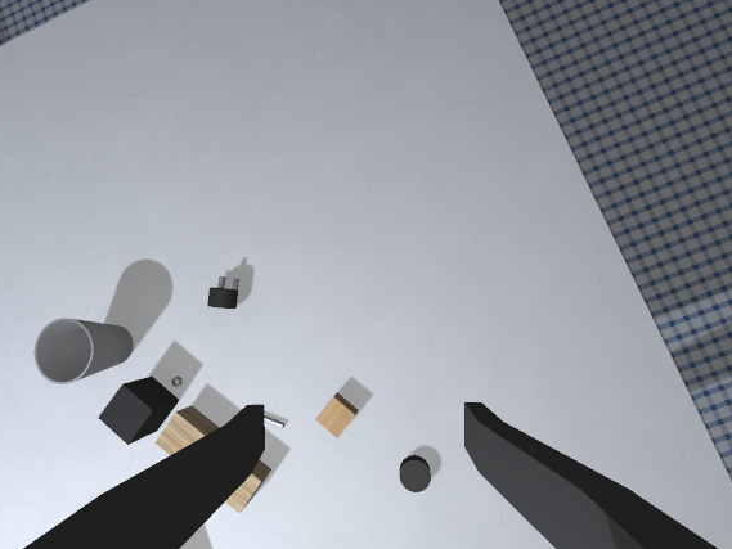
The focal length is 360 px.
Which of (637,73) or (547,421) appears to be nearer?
(547,421)

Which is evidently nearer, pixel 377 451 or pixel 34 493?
pixel 377 451

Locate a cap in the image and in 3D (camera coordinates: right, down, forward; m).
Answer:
(414, 473), at (0.062, 0.250, 0.438)

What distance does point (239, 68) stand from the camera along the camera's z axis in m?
0.54

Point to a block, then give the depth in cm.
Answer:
[337,415], 44.8 cm

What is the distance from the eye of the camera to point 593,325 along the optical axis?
448 millimetres

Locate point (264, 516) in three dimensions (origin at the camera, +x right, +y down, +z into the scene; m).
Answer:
(-0.137, 0.326, 0.468)

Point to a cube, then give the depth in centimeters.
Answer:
[138,409], 44.6 centimeters

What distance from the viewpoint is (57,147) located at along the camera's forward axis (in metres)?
0.56

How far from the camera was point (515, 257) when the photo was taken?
0.47 meters

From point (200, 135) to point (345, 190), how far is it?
0.787 feet

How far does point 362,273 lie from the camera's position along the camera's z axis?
0.49m

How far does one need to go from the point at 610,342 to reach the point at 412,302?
0.25 m

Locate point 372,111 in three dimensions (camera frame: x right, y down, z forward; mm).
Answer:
(9, -231, 511)

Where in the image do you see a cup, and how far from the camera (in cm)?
[73, 349], 48.6 cm

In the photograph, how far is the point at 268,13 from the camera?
0.55 m

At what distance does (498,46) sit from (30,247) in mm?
756

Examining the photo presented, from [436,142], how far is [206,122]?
1.123 feet

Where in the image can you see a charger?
(224, 295)

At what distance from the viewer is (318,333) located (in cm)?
48.6

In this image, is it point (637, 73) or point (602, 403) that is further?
point (637, 73)

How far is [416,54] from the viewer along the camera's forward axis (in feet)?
1.68
